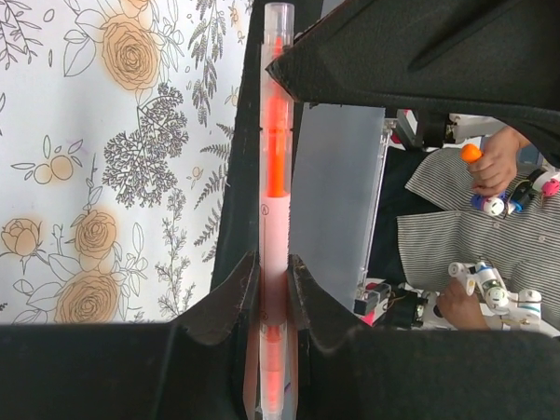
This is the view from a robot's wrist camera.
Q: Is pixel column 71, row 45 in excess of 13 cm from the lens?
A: Yes
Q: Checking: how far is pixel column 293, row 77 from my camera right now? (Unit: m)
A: 0.099
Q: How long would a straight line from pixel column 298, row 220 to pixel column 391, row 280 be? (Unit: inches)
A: 26.1
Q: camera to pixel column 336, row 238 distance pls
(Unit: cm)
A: 59.9
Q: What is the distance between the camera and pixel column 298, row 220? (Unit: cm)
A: 45.3
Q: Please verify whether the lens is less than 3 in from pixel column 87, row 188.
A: No
